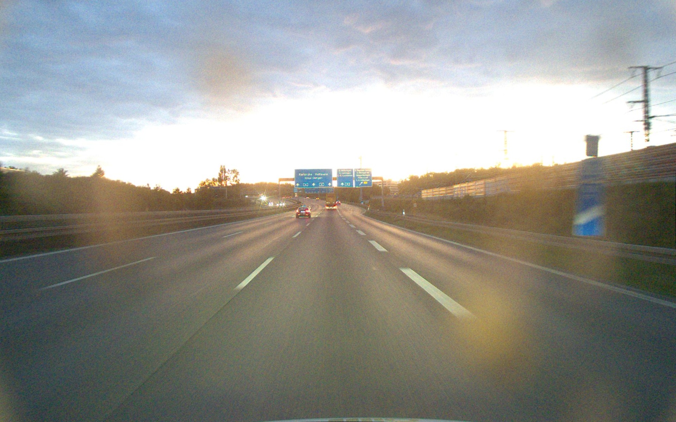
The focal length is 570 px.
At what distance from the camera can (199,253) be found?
60.6 feet

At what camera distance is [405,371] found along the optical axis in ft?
17.4

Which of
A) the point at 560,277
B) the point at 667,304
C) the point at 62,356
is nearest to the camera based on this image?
the point at 62,356

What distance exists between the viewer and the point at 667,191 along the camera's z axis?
30.9 meters

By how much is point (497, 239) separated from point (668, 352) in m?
17.3

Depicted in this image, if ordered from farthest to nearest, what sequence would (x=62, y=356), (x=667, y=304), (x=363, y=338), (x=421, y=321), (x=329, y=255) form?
(x=329, y=255) → (x=667, y=304) → (x=421, y=321) → (x=363, y=338) → (x=62, y=356)

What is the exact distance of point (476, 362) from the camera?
5.61 m

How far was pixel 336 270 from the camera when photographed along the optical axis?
13.7 metres

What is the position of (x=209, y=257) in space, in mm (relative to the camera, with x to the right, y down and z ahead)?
(-4001, 1418, 16987)

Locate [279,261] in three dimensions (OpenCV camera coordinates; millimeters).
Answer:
(-1785, 1417, 15749)

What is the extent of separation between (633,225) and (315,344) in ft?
86.5

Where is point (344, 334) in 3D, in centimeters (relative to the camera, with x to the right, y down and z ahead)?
(1, 147, 689)

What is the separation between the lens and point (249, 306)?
8651 mm

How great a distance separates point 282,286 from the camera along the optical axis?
36.0 ft

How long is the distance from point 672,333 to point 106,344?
6638mm

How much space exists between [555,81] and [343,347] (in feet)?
41.6

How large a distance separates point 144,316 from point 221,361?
9.17 feet

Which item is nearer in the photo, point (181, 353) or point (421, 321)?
point (181, 353)

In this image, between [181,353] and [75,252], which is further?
[75,252]

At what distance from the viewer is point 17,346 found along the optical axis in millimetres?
6204

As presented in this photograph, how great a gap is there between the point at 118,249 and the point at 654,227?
23137 millimetres

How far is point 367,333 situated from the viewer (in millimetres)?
6835

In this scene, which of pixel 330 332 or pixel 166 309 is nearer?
pixel 330 332
